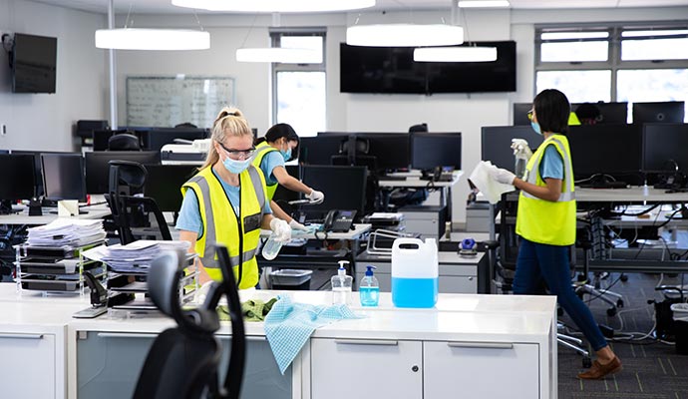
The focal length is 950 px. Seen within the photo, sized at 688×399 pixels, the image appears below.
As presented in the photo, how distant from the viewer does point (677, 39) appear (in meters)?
12.4

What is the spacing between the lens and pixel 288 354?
9.30ft

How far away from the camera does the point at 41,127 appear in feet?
38.7

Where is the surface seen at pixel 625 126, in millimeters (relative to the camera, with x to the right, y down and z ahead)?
(2014, -524, 6801)

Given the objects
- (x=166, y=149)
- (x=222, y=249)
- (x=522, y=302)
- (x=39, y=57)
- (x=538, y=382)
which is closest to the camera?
(x=222, y=249)

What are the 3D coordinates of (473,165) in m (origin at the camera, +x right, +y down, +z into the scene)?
(1.70, -0.45, 12.54)

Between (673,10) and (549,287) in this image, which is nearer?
(549,287)

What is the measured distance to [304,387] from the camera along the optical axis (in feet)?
9.46

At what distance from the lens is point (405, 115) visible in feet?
41.7

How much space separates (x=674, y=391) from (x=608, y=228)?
8.03 ft

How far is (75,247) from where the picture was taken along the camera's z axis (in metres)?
3.44

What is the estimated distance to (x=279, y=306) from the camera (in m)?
2.97

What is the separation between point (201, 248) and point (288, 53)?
209 inches

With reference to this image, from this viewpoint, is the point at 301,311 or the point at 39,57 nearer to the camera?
the point at 301,311

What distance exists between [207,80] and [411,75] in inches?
111

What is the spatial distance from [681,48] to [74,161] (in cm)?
847

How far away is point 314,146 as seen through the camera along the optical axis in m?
9.44

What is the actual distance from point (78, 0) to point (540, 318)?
994 centimetres

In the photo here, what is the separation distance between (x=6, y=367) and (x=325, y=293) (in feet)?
3.78

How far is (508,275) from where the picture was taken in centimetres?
567

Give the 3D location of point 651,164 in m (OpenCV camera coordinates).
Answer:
(2.20, -0.25, 6.80)

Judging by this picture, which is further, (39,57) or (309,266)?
(39,57)

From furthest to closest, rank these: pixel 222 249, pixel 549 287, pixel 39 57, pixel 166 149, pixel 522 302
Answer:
pixel 39 57
pixel 166 149
pixel 549 287
pixel 522 302
pixel 222 249
